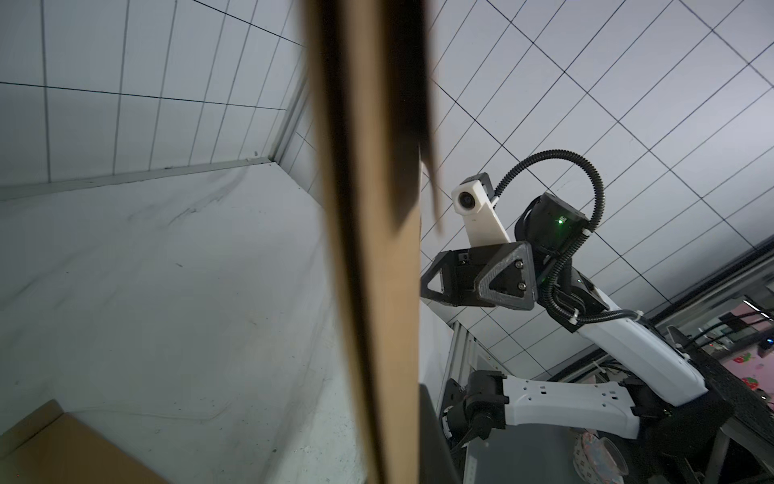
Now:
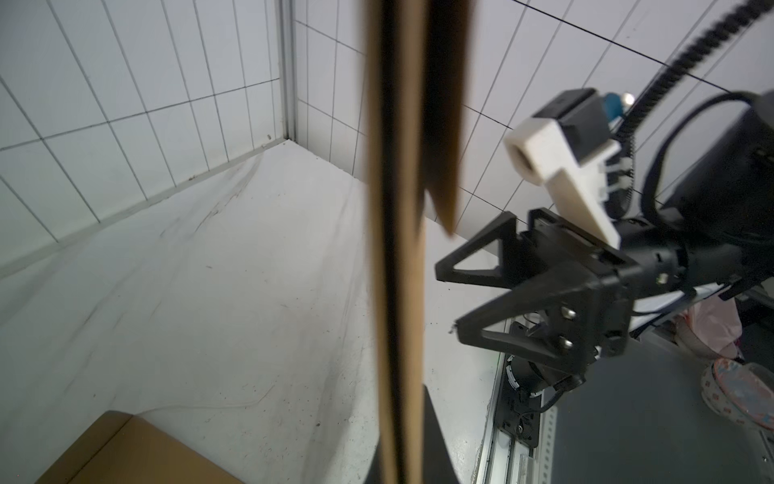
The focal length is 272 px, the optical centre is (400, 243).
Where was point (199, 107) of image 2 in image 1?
[209, 110]
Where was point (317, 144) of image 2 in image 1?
[300, 175]
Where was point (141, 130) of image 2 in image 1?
[146, 110]
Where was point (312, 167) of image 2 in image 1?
[293, 195]
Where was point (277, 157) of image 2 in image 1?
[261, 175]
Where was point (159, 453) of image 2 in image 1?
[91, 464]
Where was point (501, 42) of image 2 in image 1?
[478, 158]
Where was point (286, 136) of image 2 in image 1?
[271, 157]
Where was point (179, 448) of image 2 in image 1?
[119, 460]
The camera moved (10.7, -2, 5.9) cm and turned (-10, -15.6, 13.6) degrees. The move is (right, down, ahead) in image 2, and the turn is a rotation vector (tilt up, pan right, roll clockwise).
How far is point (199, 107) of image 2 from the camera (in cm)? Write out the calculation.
In image 1: (209, 110)
Lens distortion: small, but non-square pixels can throw off triangulation
Depth by eye ≈ 53.9 cm
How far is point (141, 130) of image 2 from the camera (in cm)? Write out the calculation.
In image 1: (146, 110)
Lens distortion: small, but non-square pixels can throw off triangulation
Depth by eye ≈ 47.2 cm
